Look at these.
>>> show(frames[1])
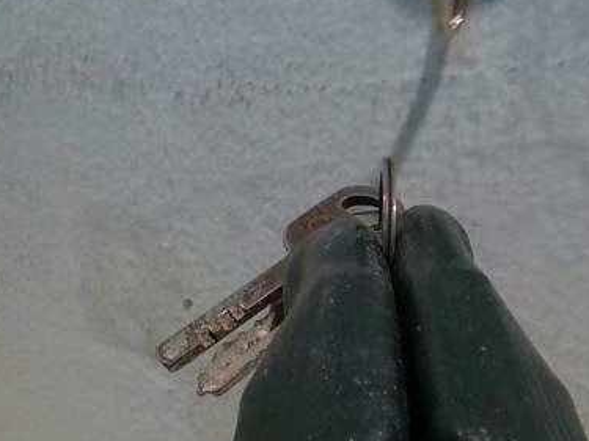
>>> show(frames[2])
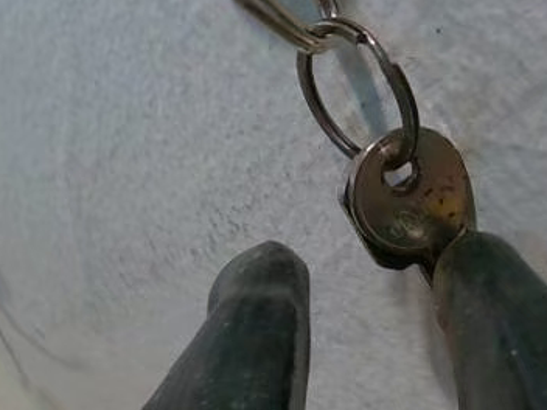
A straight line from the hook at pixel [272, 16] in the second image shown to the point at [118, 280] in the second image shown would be 114 mm long.
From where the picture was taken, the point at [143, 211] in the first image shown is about 203 mm away.
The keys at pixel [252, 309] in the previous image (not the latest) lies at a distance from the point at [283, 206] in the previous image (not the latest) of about 74 mm.
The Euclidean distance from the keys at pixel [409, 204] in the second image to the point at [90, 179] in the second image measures 105 mm.
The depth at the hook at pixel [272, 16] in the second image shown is 115 mm.
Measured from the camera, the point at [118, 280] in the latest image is 201 mm away.
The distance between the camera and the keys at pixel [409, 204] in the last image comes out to 117 mm.
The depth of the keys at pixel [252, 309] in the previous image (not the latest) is 105 mm.
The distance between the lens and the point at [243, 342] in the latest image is 70 mm.
